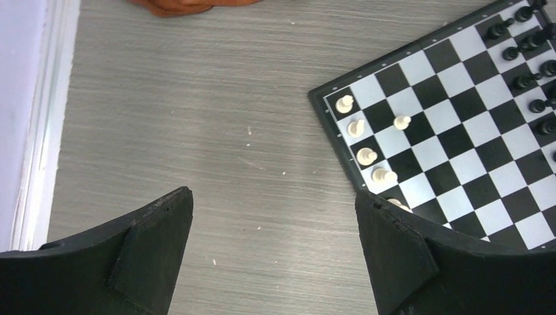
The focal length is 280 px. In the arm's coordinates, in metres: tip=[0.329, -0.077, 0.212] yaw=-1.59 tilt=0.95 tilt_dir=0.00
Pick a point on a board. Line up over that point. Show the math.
Board: at (452, 141)
Where the gripper would land: (280, 186)
Error right in the picture ≈ 0.197 m
Error up in the picture ≈ 0.051 m
Picture right, in the arm's axes = (cos(yaw), sin(yaw)) = (cos(-1.59), sin(-1.59)) = (-0.019, -1.000)
Picture up, in the arm's axes = (-sin(yaw), cos(yaw)) = (1.000, -0.019)
Move = error right * picture right + error up * picture up = 0.197 * (-0.019, -1.000) + 0.051 * (1.000, -0.019) = (0.047, -0.198) m
Goal = tip + move = (0.329, -0.077) + (0.047, -0.198) = (0.376, -0.275) m
Length of the move = sqrt(0.047^2 + (-0.198)^2) = 0.204 m
Lined up before moving (within 0.02 m)? 0.204 >= 0.02, so no
